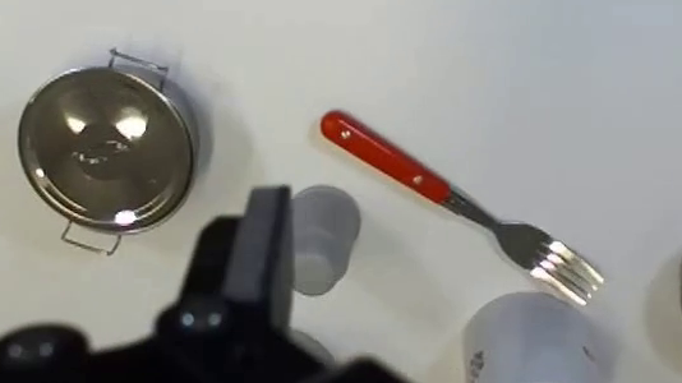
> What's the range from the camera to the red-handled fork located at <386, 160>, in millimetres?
About 556 millimetres.
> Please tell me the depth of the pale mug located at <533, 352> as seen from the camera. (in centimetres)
About 52.6 centimetres.
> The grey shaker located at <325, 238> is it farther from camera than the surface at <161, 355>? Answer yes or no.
Yes.
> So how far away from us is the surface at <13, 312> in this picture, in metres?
About 0.639 metres.
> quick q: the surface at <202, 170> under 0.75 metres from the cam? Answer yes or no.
Yes.
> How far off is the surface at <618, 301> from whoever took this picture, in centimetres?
About 58.4 centimetres.
